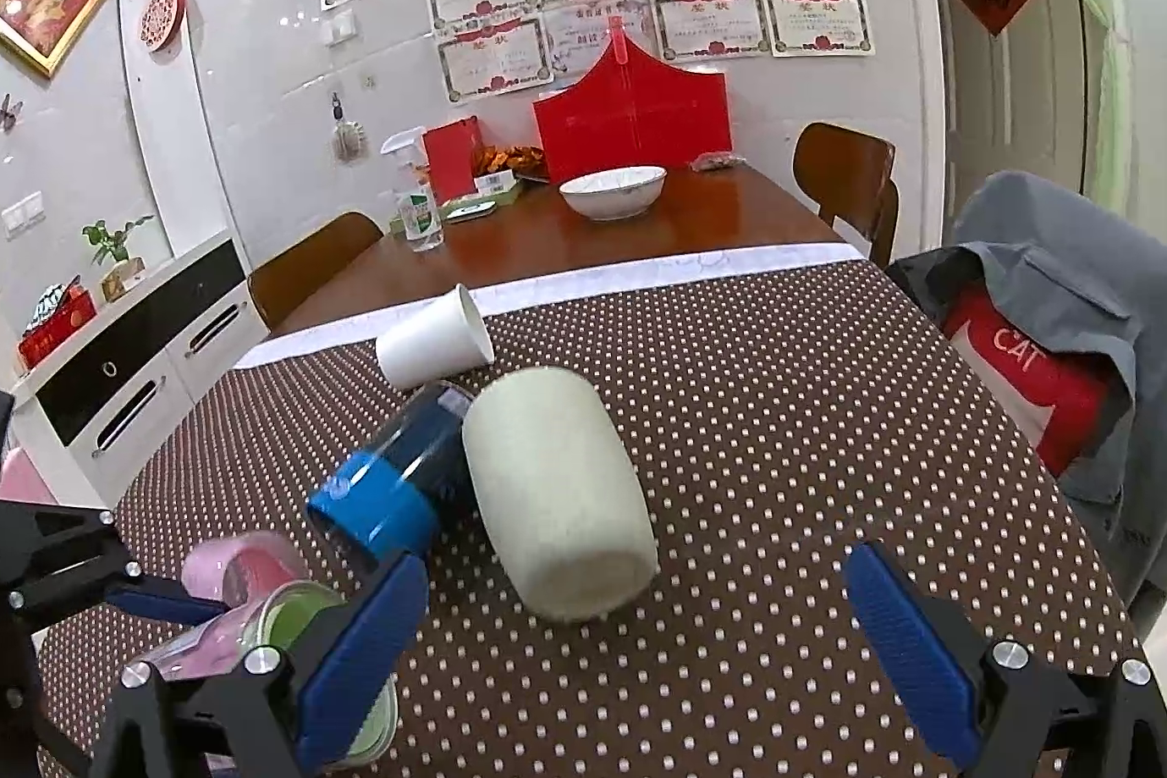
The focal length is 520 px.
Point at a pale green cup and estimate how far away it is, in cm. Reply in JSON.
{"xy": [562, 497], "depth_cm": 20.6}
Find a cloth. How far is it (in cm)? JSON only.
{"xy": [718, 767], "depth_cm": 16.1}
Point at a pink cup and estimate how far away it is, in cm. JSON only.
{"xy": [239, 565], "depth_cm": 20.2}
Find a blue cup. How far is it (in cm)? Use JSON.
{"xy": [396, 481], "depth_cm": 24.2}
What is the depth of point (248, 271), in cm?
133.8
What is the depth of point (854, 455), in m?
0.285
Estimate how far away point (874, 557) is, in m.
0.097
